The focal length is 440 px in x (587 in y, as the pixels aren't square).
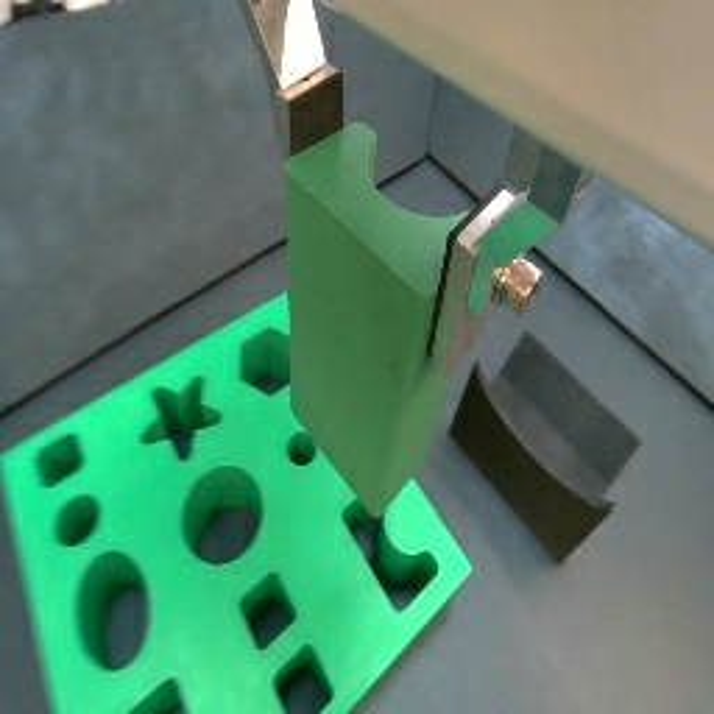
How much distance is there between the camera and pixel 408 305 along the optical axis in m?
0.116

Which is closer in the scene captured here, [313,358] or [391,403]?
[391,403]

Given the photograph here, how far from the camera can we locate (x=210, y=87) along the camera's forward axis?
0.432m

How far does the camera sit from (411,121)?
57.2 cm

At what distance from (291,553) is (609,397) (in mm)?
336

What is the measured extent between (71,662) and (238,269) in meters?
0.305

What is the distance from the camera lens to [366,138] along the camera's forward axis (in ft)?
0.468

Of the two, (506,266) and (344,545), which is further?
(344,545)

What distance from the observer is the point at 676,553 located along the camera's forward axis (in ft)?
1.157

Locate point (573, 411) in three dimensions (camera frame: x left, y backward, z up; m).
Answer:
(-0.199, -0.386, -0.034)

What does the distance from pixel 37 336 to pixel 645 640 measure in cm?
50.9

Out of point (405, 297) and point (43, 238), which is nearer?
point (405, 297)

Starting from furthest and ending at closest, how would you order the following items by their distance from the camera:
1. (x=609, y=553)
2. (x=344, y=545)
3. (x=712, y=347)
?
(x=712, y=347)
(x=609, y=553)
(x=344, y=545)

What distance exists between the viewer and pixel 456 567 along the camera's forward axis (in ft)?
0.922

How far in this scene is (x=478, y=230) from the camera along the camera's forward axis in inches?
4.17

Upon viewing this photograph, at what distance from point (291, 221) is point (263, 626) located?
23.0 cm

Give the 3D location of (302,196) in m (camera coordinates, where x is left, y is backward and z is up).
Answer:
(0.014, -0.132, 0.037)

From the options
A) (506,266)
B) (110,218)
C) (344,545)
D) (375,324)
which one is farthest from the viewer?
(110,218)

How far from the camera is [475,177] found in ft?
1.842

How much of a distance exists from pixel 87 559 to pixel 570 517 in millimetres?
321

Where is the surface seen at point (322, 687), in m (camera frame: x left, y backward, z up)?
(0.017, -0.274, -0.155)

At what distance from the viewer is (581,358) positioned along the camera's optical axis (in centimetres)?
44.9

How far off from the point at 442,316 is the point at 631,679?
309 mm
